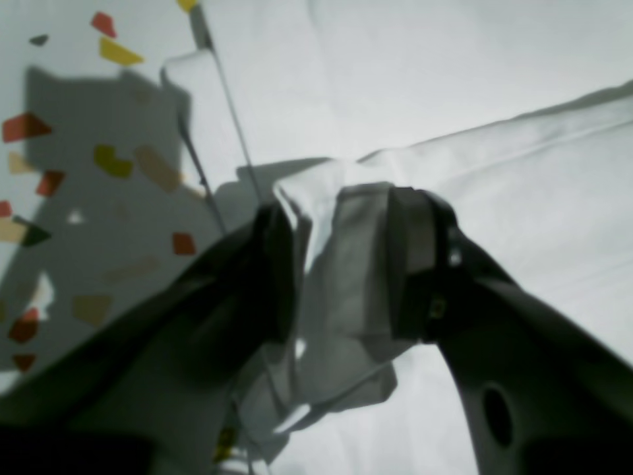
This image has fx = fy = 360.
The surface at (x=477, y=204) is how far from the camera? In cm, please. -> 13.8 cm.
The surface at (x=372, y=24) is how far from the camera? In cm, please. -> 13.1 cm.
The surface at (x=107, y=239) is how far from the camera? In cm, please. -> 12.8 cm.
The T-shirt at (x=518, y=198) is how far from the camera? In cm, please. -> 13.9 cm.
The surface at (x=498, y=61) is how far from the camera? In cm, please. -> 13.6 cm.
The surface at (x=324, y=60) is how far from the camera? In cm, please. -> 13.1 cm.
